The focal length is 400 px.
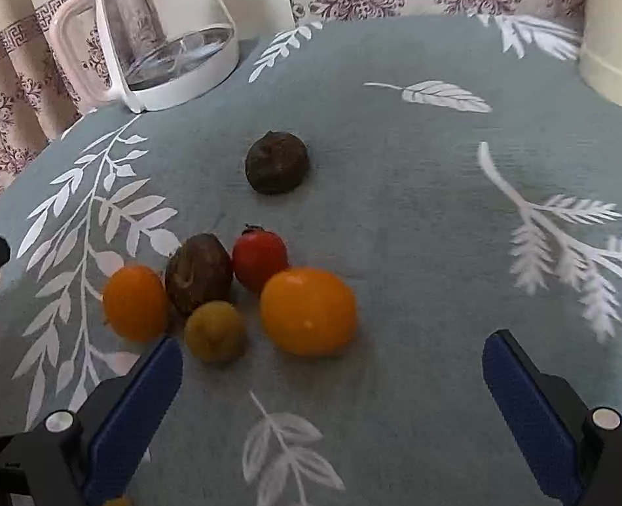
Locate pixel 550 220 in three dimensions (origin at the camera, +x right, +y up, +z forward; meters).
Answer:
(0.124, 0.015, 0.183)

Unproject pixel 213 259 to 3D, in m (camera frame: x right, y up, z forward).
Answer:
(-0.047, -0.004, 0.192)

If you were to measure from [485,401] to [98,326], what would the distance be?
0.205m

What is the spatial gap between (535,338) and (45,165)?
0.474 metres

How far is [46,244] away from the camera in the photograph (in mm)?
279

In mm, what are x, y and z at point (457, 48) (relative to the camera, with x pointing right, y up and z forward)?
(140, 194, 332)

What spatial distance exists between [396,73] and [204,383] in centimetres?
28.7

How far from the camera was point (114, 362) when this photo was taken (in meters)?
0.192

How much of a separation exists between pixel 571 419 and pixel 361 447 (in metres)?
0.091

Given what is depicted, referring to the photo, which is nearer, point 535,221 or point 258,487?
point 258,487

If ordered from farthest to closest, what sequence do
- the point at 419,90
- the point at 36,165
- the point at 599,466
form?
the point at 36,165
the point at 419,90
the point at 599,466

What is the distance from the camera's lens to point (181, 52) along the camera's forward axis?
385 mm

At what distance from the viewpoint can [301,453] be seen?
0.473 feet

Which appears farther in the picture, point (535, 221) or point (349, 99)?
point (349, 99)

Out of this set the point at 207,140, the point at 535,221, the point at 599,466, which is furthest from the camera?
the point at 207,140

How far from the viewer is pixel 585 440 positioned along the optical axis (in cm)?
6.1

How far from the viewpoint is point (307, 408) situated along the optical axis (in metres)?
0.157

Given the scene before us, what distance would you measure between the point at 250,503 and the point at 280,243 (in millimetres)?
121

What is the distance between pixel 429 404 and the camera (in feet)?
0.475

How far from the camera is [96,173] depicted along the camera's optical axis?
33.3 centimetres

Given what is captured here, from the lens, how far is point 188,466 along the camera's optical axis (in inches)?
5.85

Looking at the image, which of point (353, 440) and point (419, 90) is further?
point (419, 90)

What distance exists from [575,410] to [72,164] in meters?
0.437
